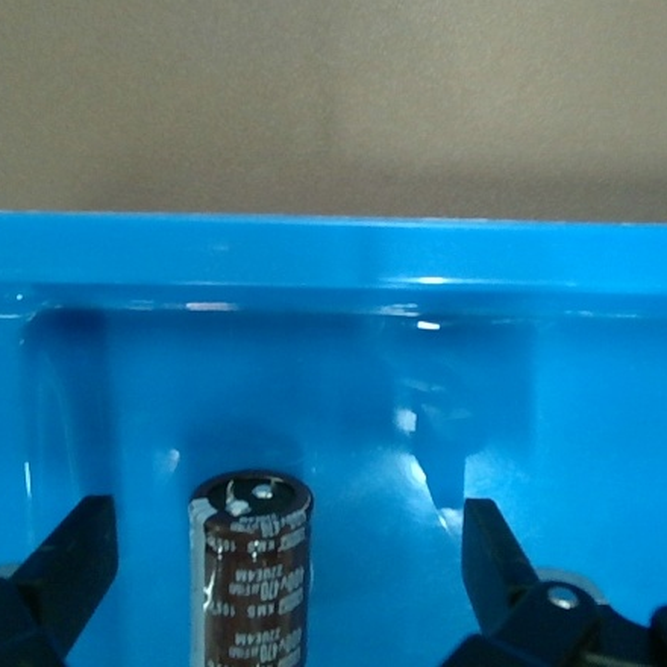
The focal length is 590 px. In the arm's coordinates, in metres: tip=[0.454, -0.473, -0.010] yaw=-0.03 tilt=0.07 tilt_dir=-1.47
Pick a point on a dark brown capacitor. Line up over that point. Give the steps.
Dark brown capacitor: pixel (252, 570)
Spot straight below the gripper: (289, 531)
Gap right in the picture ≈ -0.006 m
Gap up in the picture ≈ 0.008 m (measured in the arm's xy plane; from this camera angle, the point appears below the landing spot)
Picture right, in the arm's axes = (cos(yaw), sin(yaw)) = (cos(-0.03), sin(-0.03)) = (1.000, -0.030)
Picture up, in the arm's axes = (-sin(yaw), cos(yaw)) = (0.030, 1.000)
Move = gap right · picture right + gap up · picture up = -0.006 · (1.000, -0.030) + 0.008 · (0.030, 1.000) = (-0.006, 0.008) m
Target = tip + move = (0.454, -0.473) + (-0.006, 0.008) = (0.448, -0.465) m
Length of the move = √((-0.006)² + 0.008²) = 0.010 m
Lined up before moving (within 0.02 m)? 0.010 < 0.02, so yes
